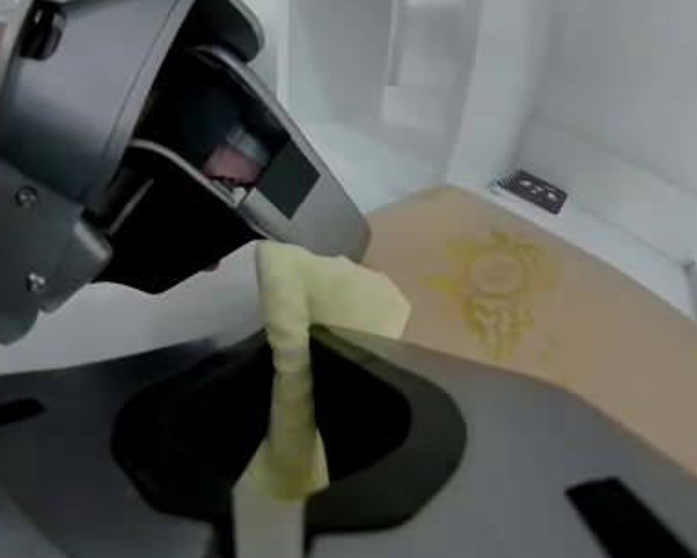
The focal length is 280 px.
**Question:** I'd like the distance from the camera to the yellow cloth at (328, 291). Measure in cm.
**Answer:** around 8.9 centimetres

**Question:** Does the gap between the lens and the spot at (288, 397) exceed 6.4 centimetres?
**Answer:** yes

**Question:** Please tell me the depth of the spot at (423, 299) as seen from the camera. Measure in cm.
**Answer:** around 12.7 centimetres

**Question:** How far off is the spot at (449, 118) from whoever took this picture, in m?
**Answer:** around 0.196 metres

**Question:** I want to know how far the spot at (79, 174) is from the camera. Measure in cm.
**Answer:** around 4.6 centimetres

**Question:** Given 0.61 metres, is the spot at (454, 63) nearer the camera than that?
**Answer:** yes

